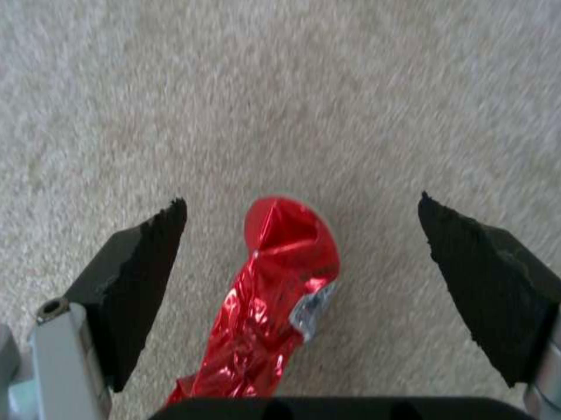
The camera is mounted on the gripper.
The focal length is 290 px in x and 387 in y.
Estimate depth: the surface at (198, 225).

0.204 m

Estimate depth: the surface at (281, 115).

0.210 m

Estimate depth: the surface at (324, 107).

0.206 m

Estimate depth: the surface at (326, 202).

0.195 m

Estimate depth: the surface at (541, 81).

0.190 m

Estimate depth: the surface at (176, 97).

0.223 m

